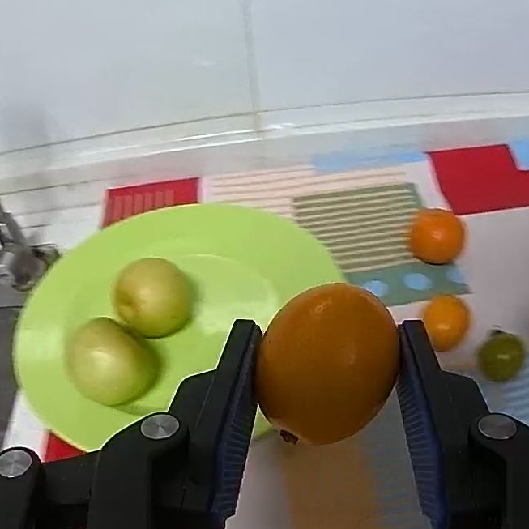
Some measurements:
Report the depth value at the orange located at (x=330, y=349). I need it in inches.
about 3.9 in
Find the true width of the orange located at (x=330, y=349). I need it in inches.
about 1.4 in
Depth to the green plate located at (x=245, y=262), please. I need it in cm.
about 34.5 cm
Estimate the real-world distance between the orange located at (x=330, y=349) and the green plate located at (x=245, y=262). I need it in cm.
about 25.2 cm
